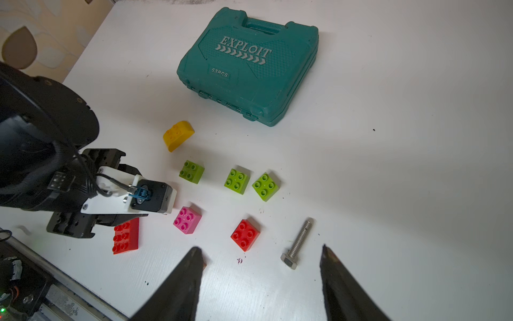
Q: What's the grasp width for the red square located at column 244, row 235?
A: That'd be about 3 centimeters.
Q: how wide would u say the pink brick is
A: I'd say 4 centimeters.
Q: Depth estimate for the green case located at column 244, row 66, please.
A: It's 34 centimeters away.
